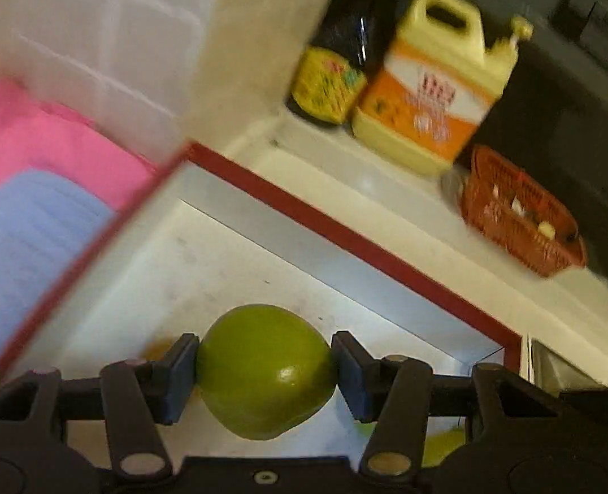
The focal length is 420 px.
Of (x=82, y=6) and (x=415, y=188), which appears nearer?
(x=82, y=6)

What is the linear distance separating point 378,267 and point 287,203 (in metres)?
0.08

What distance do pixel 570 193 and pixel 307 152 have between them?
40.2 cm

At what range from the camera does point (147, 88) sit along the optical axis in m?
0.28

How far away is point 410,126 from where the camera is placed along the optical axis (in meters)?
0.49

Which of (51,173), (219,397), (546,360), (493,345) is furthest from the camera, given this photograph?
(546,360)

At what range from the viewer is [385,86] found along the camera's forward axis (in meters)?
0.47

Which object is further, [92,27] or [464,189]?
[464,189]

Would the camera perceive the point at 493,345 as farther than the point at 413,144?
No

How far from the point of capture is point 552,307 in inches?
21.41

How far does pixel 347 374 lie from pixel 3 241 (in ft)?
0.91

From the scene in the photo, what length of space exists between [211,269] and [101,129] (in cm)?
15.1

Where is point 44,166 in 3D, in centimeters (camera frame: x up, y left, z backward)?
(6.3, 20.2, -28.2)

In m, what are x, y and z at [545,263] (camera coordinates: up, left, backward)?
(-0.022, -0.325, -0.500)

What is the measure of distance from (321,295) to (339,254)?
0.137 ft

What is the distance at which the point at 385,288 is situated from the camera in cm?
32.0

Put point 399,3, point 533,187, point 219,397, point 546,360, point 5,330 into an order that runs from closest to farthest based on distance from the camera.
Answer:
point 219,397 < point 5,330 < point 399,3 < point 546,360 < point 533,187

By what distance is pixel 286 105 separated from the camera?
526 mm

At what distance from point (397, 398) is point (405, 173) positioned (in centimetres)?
48.5

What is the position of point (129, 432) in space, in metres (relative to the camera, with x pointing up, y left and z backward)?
(-0.034, 0.031, -0.066)

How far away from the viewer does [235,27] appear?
0.893 feet

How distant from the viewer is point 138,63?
265 mm

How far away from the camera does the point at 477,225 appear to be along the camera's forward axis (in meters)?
0.52
